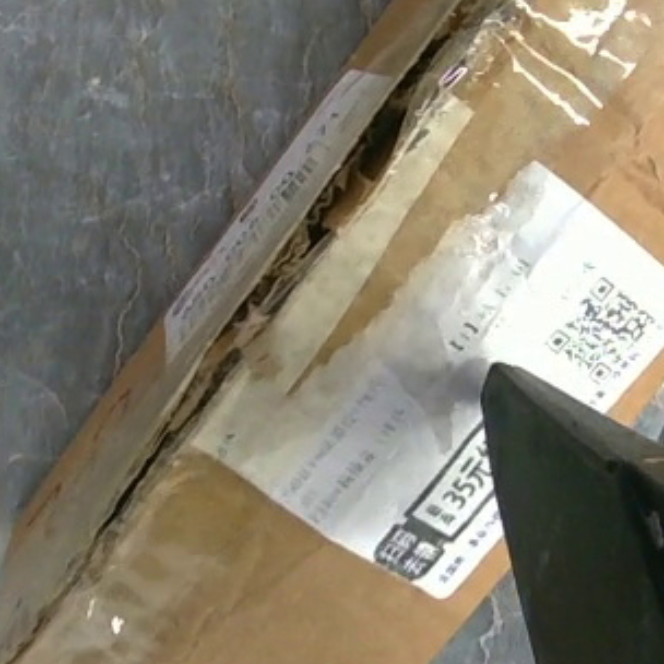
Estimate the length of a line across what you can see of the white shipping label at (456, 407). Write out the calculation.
True size ≈ 7.5 cm
Endpoints: (340, 543), (614, 223)
Size in the image = √((614 - 340)² + (543 - 223)²) = 421 px
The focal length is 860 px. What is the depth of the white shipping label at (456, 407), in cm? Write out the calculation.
Distance = focal length · true size / size in the image = 860 · 7.5 / 421 = 15.3 cm
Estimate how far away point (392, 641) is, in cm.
16.7
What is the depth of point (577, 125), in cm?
14.2
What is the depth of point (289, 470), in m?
0.153
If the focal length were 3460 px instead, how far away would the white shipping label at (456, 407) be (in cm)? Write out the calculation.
Distance = focal length · true size / size in the image = 3460 · 7.5 / 421 = 61.6 cm
